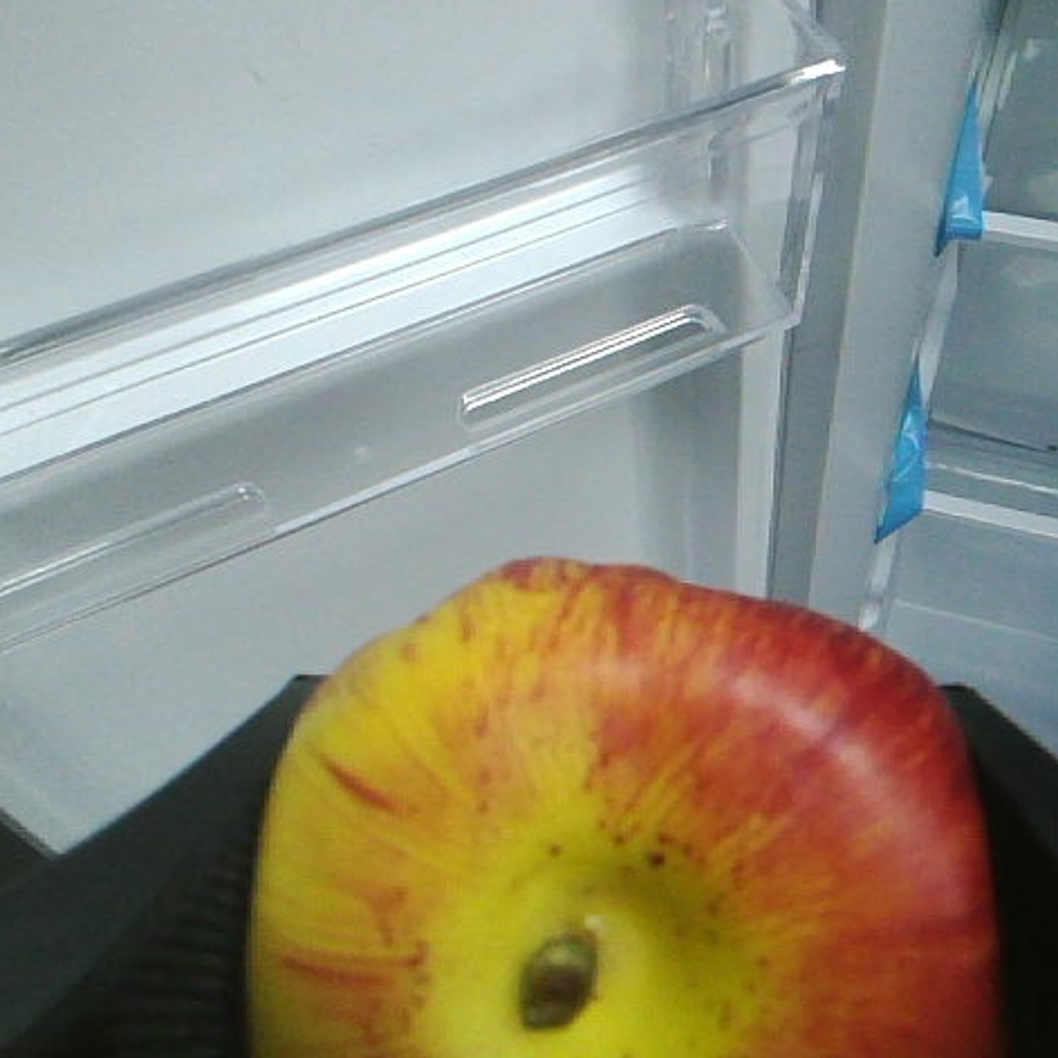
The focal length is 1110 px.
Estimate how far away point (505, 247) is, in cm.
34.9
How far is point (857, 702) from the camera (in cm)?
9.1
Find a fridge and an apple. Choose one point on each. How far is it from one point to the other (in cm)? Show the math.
Fridge: pixel (350, 297), depth ≈ 33.3 cm
Apple: pixel (613, 810), depth ≈ 9.6 cm
Difference across the image ≈ 12.0 cm
Depth difference = 33.3 - 9.6 = 23.7 cm
Total distance = √(difference across the image² + depth difference²) = √(12.0² + 23.7²) = 26.6 cm
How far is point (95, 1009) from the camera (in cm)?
6.4
